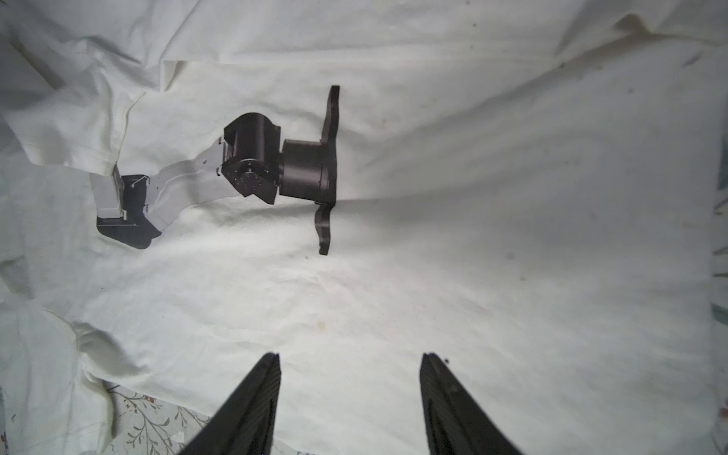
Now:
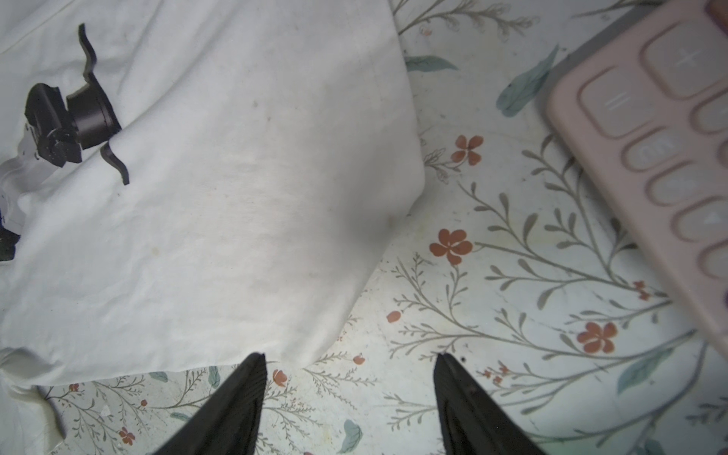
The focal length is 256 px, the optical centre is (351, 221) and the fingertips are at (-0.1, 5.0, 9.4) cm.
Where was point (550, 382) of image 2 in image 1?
out of view
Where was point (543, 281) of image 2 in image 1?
out of view
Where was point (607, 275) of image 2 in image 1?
out of view
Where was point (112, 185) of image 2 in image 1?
[302, 244]
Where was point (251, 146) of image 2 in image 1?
[488, 290]
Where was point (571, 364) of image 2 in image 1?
out of view
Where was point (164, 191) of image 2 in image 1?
[360, 278]
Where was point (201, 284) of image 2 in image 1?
[362, 381]
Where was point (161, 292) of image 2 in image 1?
[308, 365]
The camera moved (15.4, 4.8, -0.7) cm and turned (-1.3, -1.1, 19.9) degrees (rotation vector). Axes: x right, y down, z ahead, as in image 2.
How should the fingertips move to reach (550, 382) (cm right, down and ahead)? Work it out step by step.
Same point in image 1: out of view, so can't triangulate
Depth by eye ≈ 13.0 cm
Right of the camera ≈ 10.2 cm
Down from the camera ≈ 7.7 cm
Offset = (right, down, depth) − fingertips = (10.2, 7.7, 13.0) − (-0.1, 5.0, 9.4) = (10.3, 2.7, 3.6) cm
If I closed now, would that point be between the fingertips? no
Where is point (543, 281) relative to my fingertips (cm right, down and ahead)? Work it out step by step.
Same point in image 1: out of view, so can't triangulate
Depth by eye ≈ 12.5 cm
Right of the camera ≈ 9.4 cm
Down from the camera ≈ 2.7 cm
Offset = (right, down, depth) − fingertips = (9.4, 2.7, 12.5) − (-0.1, 5.0, 9.4) = (9.5, -2.3, 3.1) cm
If I closed now, would that point be between the fingertips? no
